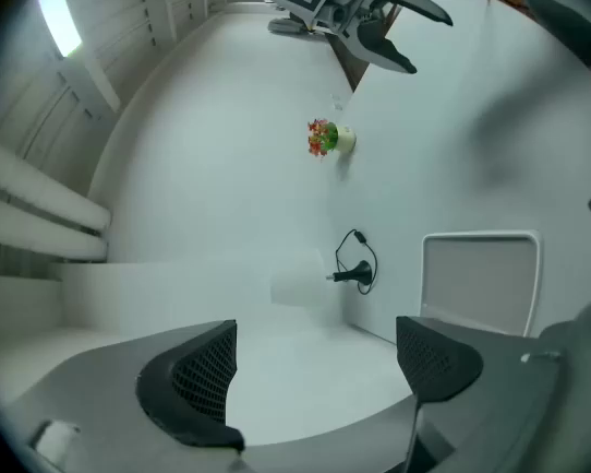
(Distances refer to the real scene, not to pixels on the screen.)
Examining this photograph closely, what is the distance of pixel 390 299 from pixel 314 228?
67.7 cm

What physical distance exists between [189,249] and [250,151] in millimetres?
784

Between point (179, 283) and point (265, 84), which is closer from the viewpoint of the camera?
point (179, 283)

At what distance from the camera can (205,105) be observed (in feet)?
3.749

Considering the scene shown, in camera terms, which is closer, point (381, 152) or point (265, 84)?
point (381, 152)

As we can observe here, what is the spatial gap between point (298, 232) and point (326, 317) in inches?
20.97

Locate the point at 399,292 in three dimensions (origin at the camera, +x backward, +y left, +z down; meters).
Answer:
(-0.425, -0.311, 0.171)

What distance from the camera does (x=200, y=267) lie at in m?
0.771

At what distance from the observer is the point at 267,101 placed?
1237 millimetres

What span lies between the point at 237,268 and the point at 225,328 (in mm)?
774

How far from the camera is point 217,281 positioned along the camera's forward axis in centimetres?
76.9

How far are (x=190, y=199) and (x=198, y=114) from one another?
805 mm

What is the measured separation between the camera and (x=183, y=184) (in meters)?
1.000

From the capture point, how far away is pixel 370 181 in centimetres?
55.0

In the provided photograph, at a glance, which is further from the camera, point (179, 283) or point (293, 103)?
point (293, 103)

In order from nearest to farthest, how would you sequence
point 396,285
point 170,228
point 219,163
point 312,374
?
point 312,374, point 396,285, point 170,228, point 219,163

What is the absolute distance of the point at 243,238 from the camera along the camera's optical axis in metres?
0.996

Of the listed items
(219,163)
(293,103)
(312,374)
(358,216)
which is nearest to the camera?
(312,374)

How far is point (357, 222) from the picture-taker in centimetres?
65.4

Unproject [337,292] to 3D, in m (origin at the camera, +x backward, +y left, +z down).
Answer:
(-0.833, -0.220, 0.299)

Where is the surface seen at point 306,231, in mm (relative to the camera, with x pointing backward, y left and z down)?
(-1053, -73, -35)

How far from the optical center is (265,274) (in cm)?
80.9

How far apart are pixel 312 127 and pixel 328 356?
881 mm
